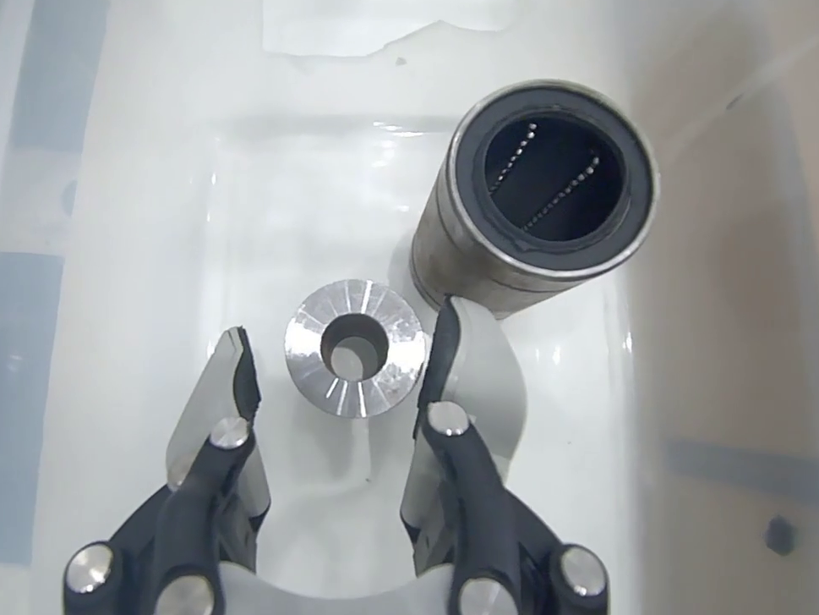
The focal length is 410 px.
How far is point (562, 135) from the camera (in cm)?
9.8
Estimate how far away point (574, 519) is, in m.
0.150
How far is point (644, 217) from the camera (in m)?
0.090
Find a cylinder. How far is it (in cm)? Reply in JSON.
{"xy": [543, 195], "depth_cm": 11.2}
